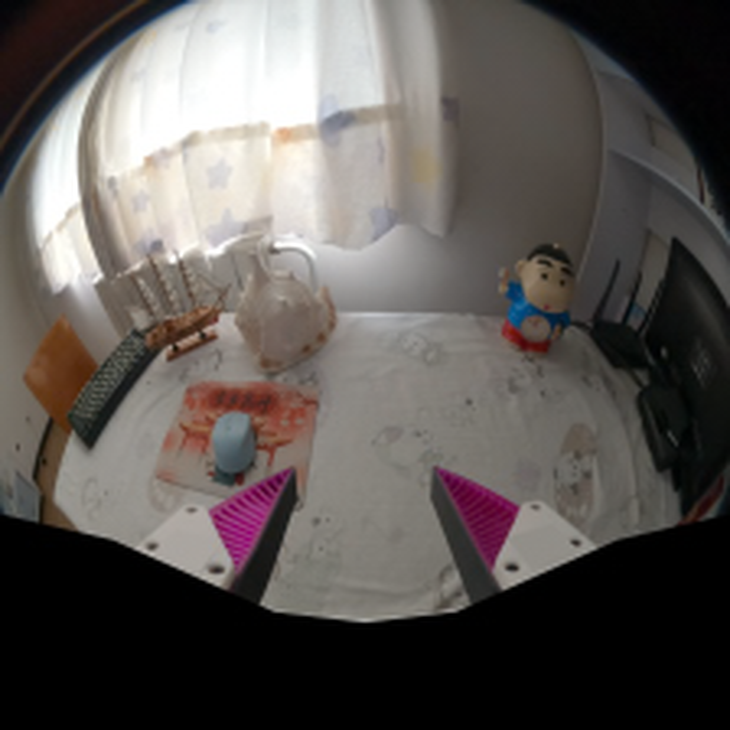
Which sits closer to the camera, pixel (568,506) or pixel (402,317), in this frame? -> pixel (568,506)
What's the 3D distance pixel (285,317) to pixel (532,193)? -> 28 inches
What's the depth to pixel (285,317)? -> 17 inches
